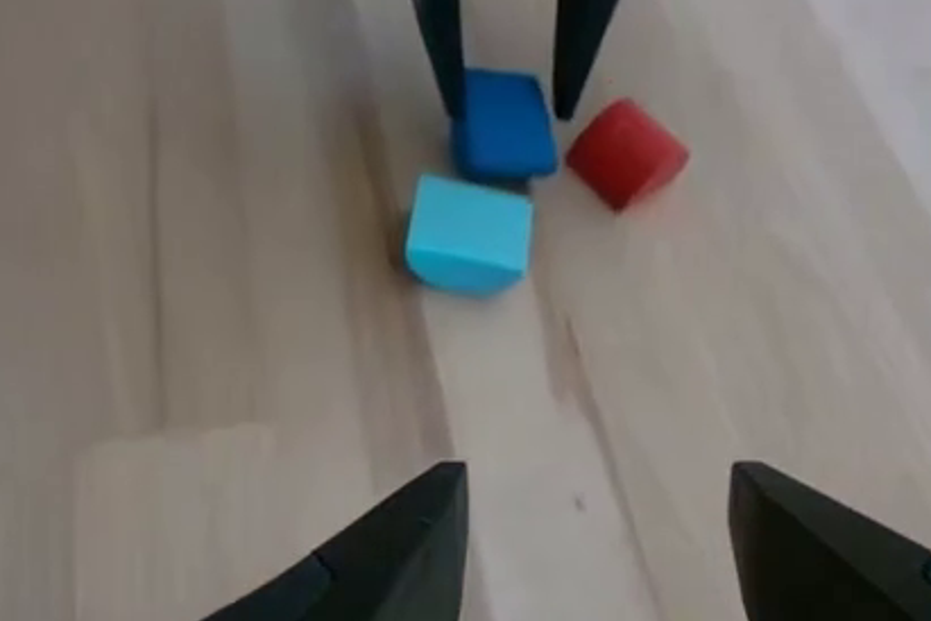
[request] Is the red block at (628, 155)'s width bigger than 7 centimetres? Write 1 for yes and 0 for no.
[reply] 0
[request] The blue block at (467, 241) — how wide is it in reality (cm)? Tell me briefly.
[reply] Probably around 3.6 centimetres.
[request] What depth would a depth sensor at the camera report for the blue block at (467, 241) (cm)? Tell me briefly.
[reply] It's 21.9 centimetres away.
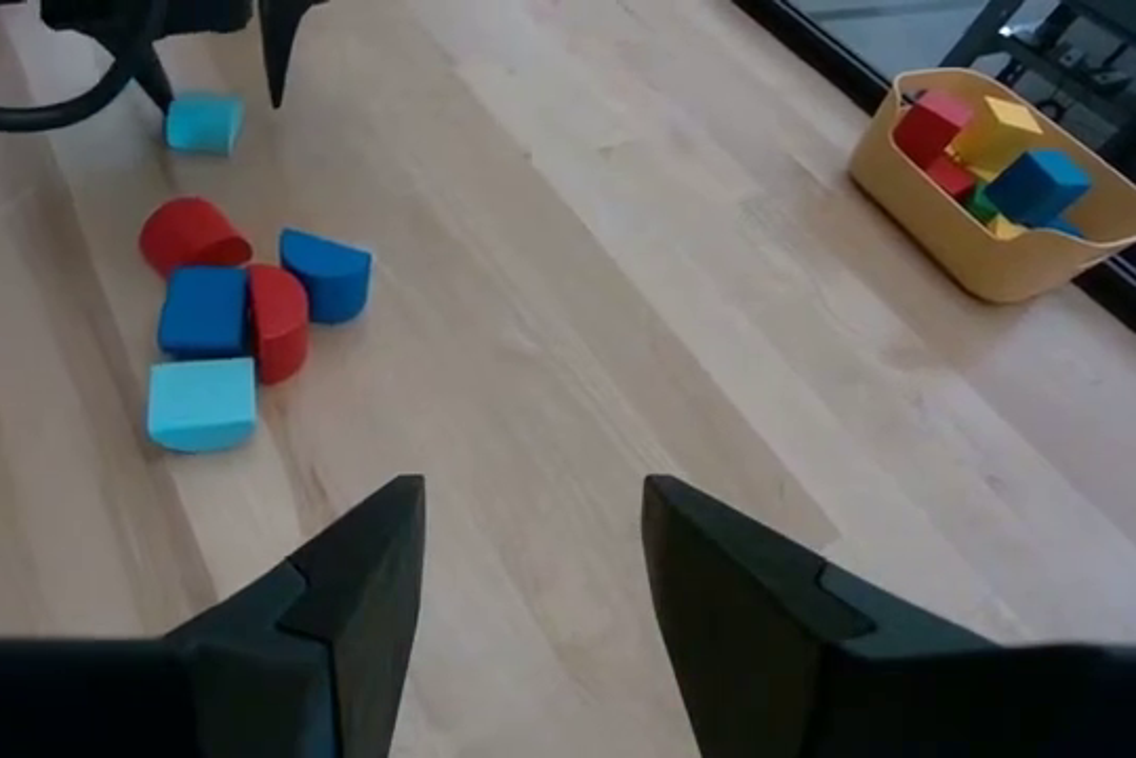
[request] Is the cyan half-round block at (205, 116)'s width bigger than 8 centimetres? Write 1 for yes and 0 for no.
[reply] 0
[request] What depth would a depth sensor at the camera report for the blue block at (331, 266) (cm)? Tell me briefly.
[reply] It's 27.7 centimetres away.
